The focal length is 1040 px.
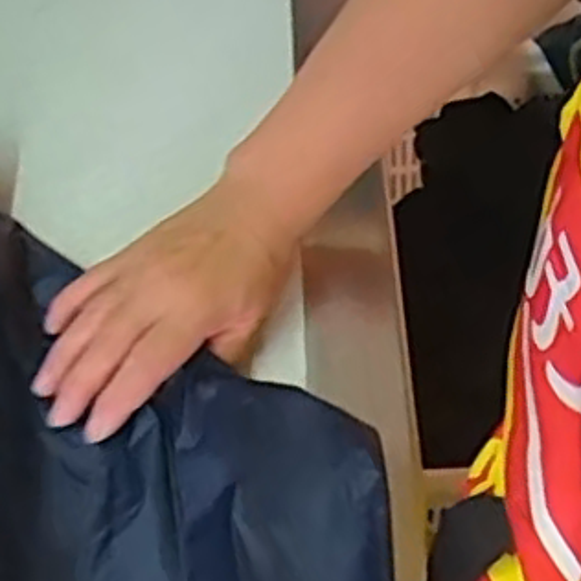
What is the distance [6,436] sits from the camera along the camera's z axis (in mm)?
515

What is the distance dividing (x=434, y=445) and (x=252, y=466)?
101mm

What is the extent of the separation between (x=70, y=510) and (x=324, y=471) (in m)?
0.120

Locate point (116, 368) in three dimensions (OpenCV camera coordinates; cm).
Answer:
(-8.2, 3.7, 49.5)

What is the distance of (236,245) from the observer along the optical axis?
501 mm

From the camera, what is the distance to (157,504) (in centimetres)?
47.5

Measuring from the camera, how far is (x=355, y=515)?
447mm

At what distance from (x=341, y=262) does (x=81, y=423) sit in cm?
15.9

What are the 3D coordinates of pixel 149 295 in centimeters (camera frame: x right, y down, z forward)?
(-6.6, 0.2, 49.4)

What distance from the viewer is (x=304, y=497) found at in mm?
454

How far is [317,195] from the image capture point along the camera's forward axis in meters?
0.509

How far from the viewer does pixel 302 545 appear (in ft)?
1.452

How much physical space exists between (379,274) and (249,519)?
0.539 ft

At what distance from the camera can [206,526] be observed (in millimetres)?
459

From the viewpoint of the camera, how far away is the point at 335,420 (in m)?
0.474

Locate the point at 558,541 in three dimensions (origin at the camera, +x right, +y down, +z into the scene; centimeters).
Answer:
(7.1, 6.6, 27.7)
